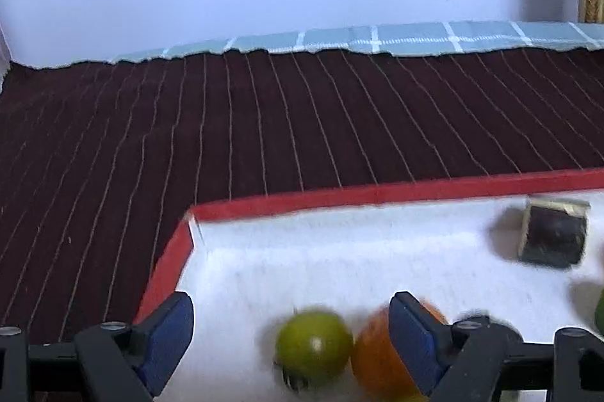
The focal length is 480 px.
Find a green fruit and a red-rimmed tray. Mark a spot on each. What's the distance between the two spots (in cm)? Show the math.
Green fruit: pixel (313, 345), depth: about 18.5 cm
Red-rimmed tray: pixel (425, 191), depth: about 25.0 cm
Difference across the image: about 8.7 cm
Depth difference = 25.0 - 18.5 = 6.5 cm
Distance = sqrt(difference across the image^2 + depth difference^2) = sqrt(8.7^2 + 6.5^2) = 10.9 cm
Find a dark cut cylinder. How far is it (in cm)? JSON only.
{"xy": [553, 238], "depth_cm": 21.3}
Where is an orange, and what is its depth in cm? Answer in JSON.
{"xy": [377, 363], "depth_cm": 17.3}
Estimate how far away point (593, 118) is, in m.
0.343
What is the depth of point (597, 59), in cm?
42.0
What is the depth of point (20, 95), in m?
0.562
